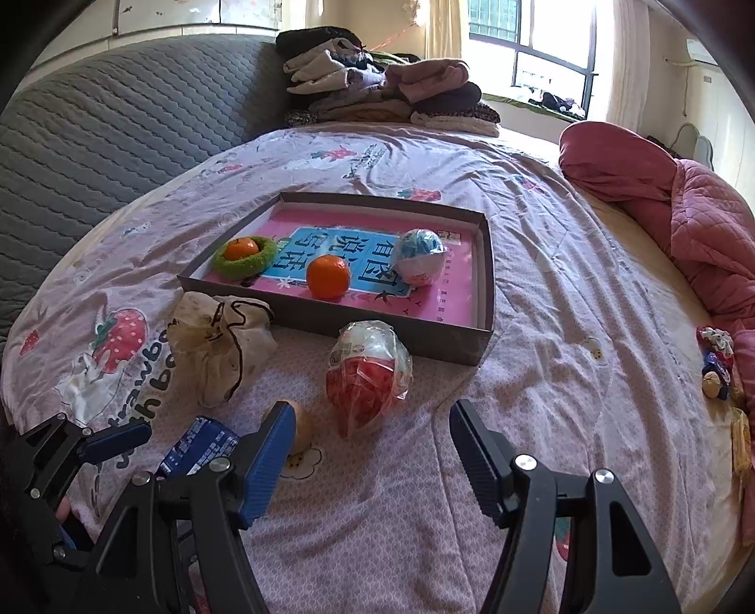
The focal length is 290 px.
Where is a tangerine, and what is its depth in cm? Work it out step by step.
Position in the image: (329, 276)
Opposite edges: (306, 277), (350, 277)
Apparent size = 350 - 306 = 44 px
Actual size: about 4.0 cm
Depth = focal length * actual size / apparent size = 290 * 4.0 / 44 = 26.4 cm
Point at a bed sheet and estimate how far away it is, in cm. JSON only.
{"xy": [368, 146], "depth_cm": 65.3}
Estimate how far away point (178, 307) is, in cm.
18.9
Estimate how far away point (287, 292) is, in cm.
27.1
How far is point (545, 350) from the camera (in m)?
0.222
